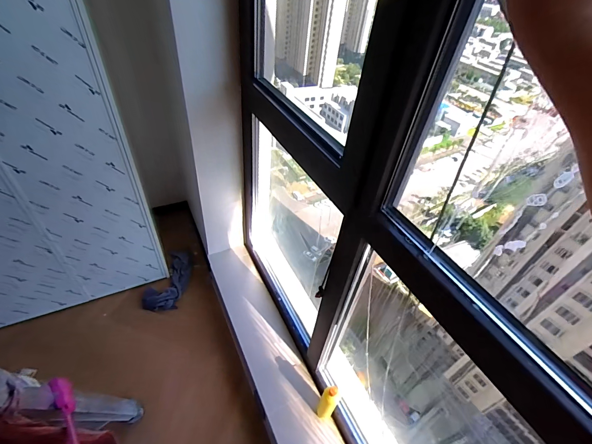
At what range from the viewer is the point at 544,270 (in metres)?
0.481

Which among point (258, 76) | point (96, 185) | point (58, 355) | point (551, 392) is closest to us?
point (551, 392)

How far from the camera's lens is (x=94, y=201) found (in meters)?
1.132

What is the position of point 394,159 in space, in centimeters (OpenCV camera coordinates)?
(17.7, -11.1, 53.6)

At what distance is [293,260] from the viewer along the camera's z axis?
1545 mm

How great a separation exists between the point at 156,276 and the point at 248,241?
20.10 inches

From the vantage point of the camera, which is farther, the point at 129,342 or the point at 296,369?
the point at 129,342

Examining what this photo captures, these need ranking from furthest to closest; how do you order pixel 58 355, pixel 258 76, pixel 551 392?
pixel 58 355 > pixel 258 76 > pixel 551 392

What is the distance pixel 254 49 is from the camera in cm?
92.2

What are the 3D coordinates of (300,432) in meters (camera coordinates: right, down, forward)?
(0.016, 0.720, 1.021)

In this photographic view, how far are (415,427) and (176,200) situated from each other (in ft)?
5.031

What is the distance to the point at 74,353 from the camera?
4.095 ft

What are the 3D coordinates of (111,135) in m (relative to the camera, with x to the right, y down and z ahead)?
(-0.628, -0.293, 1.016)

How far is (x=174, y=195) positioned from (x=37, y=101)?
835 millimetres

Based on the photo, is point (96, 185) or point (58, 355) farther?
point (58, 355)

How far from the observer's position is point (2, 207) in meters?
0.982

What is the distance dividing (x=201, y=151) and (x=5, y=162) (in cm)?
58.4

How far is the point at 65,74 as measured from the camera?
867 mm

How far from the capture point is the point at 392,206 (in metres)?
0.605

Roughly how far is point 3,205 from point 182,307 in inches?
31.14

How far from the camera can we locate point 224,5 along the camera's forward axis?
2.979ft

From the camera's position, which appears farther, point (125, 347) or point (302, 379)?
point (125, 347)

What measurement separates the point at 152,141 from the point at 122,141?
1.182ft
